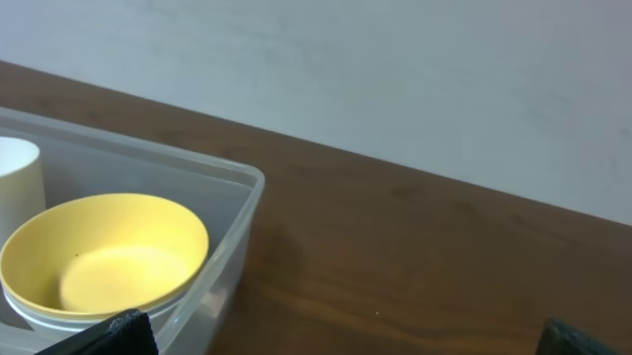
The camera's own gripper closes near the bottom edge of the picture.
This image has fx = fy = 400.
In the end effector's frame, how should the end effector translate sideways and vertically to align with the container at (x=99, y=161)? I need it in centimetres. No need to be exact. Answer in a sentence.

The in-plane displacement from the gripper axis to the container at (x=99, y=161) amounts to 19 cm to the left and 3 cm down.

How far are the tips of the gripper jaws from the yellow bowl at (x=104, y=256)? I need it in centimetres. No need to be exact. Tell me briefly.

Looks like 25 cm.

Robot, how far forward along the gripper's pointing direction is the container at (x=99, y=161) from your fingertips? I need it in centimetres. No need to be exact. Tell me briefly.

Around 23 cm to go.

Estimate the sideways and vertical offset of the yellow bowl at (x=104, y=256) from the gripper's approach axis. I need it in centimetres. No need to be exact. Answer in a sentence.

The gripper should go 17 cm to the left and 8 cm down.

